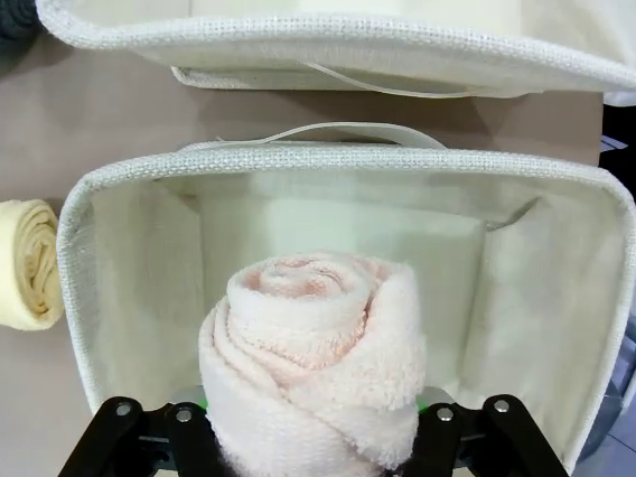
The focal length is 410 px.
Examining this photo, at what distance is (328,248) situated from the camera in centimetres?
24.1

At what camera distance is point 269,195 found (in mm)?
232

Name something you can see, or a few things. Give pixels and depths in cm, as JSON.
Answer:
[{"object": "pink towel", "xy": [314, 352], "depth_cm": 9.3}]

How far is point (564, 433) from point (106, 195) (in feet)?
0.79

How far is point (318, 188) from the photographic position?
0.23 m

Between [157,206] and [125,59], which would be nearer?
[157,206]

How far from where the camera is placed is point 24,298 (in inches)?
7.19

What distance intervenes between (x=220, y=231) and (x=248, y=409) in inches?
6.44

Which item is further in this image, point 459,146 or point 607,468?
point 607,468

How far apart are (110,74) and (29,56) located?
0.248 feet

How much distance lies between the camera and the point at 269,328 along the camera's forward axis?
0.310ft

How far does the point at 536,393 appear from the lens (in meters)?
0.20

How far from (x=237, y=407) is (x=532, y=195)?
0.612 feet

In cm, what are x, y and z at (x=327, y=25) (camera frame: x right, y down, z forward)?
(0.2, -5.4, 9.3)

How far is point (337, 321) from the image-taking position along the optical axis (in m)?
0.10

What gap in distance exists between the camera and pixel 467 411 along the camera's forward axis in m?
0.10

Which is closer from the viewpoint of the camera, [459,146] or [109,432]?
[109,432]

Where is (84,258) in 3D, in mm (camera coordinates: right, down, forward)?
(-86, 6, 132)
